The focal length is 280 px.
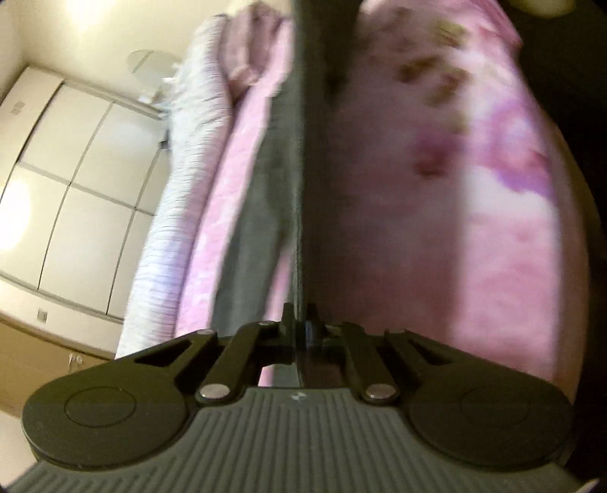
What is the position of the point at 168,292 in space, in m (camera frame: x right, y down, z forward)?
(-0.380, 0.134, 0.742)

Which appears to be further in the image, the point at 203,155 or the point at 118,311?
the point at 118,311

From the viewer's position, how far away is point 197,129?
911 mm

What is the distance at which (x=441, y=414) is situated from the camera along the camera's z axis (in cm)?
4.8

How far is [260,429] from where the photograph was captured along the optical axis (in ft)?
0.162

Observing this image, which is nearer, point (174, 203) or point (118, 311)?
point (174, 203)

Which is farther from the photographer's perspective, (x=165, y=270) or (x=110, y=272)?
(x=110, y=272)

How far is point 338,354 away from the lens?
0.316 feet

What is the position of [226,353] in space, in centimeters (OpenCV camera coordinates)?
(-2.3, 3.3, 8.1)

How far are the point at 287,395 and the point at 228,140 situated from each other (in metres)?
0.950

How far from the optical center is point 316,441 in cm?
4.6

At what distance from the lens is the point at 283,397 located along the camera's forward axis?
61 millimetres

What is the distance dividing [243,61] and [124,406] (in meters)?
1.103

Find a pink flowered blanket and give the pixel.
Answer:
(474, 235)

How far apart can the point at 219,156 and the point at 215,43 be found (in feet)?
1.708

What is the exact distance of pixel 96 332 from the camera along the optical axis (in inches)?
61.43

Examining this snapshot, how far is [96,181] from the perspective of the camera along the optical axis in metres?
1.736

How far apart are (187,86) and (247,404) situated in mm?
1203
